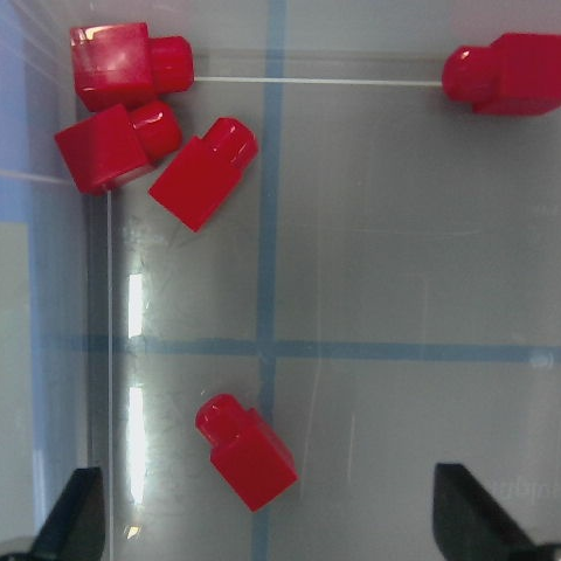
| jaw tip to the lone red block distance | 128 mm. |
